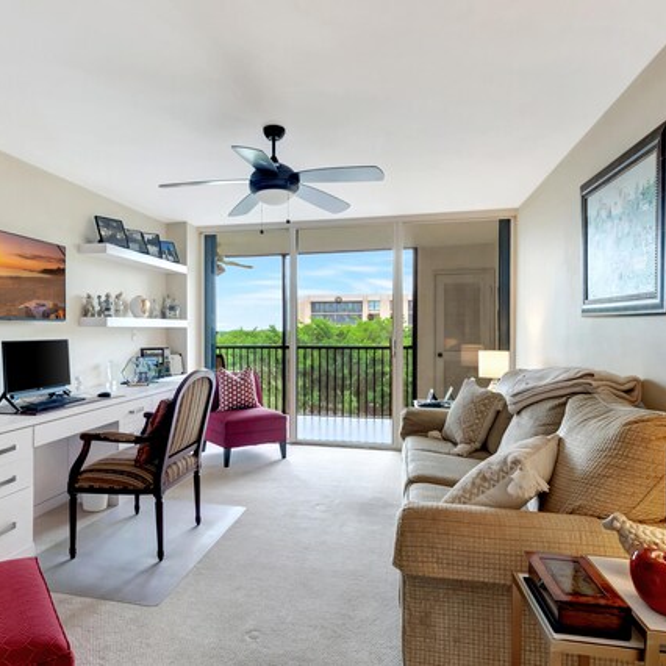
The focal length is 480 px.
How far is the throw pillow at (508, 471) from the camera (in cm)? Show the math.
Endpoints: (443, 503), (559, 436)
Actual span ≈ 46.4 cm
Span in the image = √((559 − 443)² + (503 − 436)²) = 134 px
Depth = focal length × actual span ÷ span in the image = 480 × 46.4 ÷ 134 = 166.2 cm
